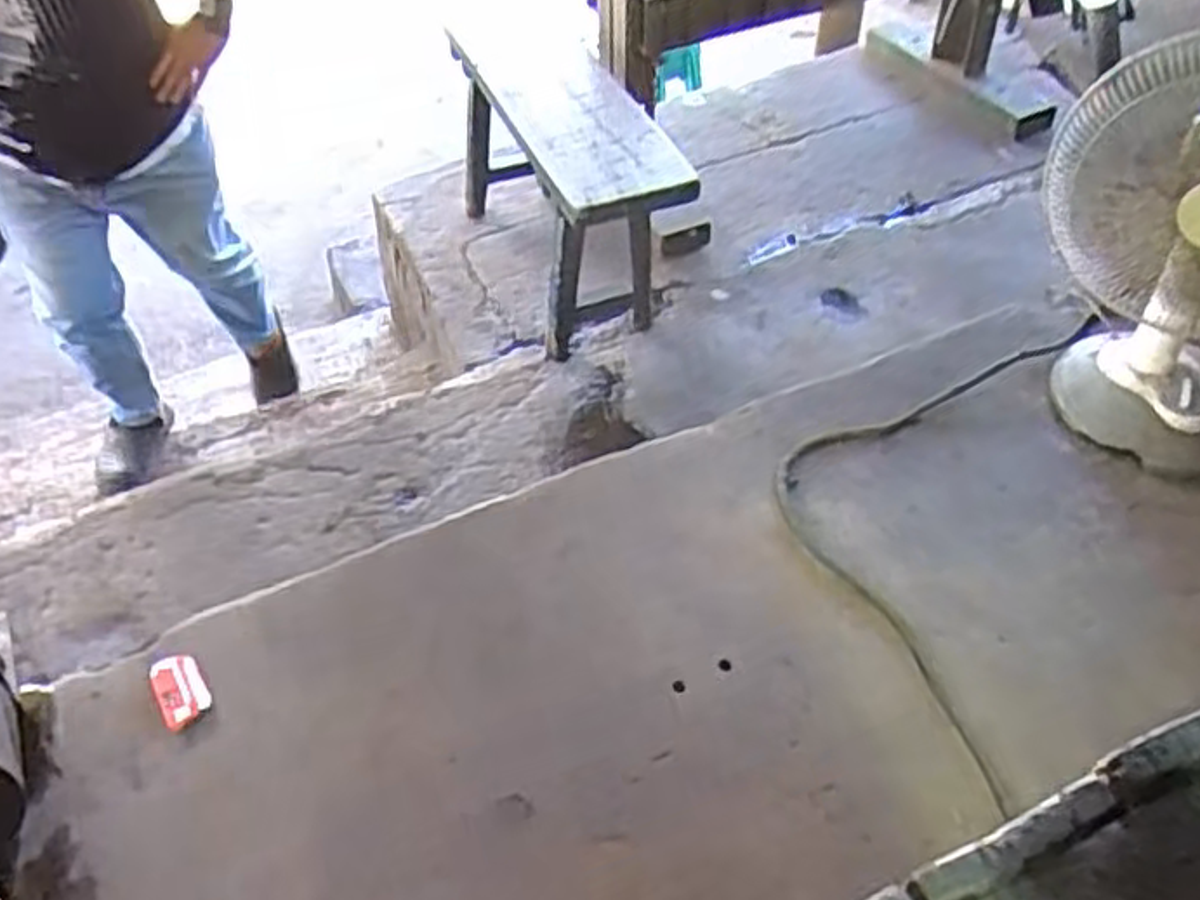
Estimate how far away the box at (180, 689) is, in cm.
140.9
